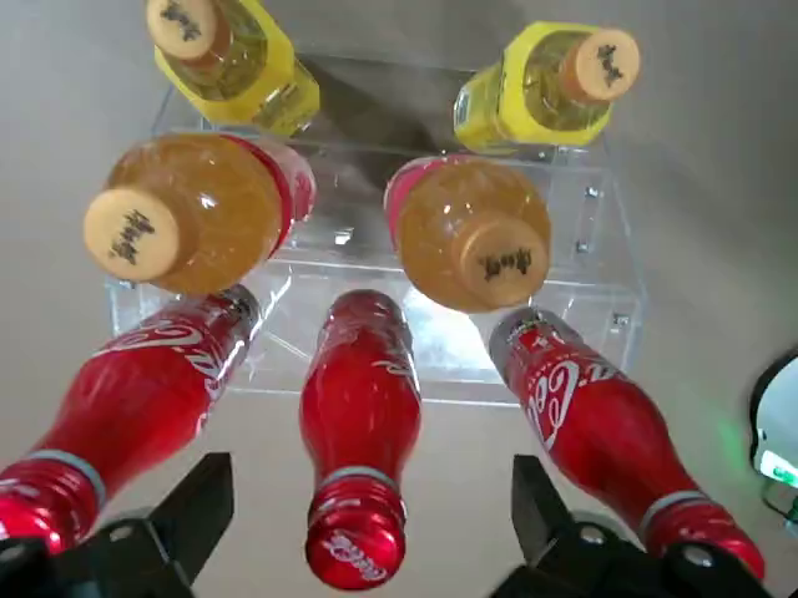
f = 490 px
Question: If the frame were rotated by two half-turns, where would the red cola bottle at (602, 430) sit relative to the orange bottle at (469, 227), right or left?
Answer: right

Question: Horizontally in the camera view, the space between the orange bottle at (469, 227) and the red cola bottle at (602, 430) lies on which side of the orange bottle at (469, 227), right or left?
Answer: right

Question: Suppose a sound pulse were emitted from the camera. Which would it hit later, the orange bottle at (469, 227) or the yellow bottle at (552, 87)?
Answer: the yellow bottle

Question: Drag the yellow bottle at (552, 87) horizontally toward the nearest side edge of the frame. Which of its sides is at the back, right or left?
Answer: left

